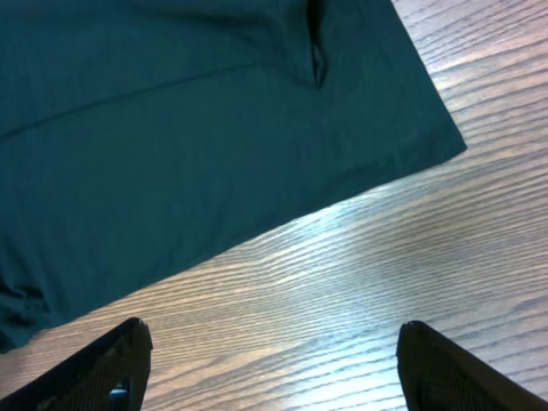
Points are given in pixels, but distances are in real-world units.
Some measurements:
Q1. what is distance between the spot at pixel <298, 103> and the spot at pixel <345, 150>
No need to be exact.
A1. About 5 cm.

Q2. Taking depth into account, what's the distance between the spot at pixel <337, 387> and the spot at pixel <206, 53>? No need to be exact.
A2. About 28 cm.

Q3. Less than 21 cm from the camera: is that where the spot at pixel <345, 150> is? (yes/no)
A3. No.

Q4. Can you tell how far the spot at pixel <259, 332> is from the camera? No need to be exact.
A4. About 30 cm.

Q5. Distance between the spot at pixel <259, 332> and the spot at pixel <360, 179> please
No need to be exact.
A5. About 15 cm.

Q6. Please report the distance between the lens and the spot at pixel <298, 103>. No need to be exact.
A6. About 27 cm.

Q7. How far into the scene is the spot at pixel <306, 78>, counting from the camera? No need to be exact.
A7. About 27 cm.

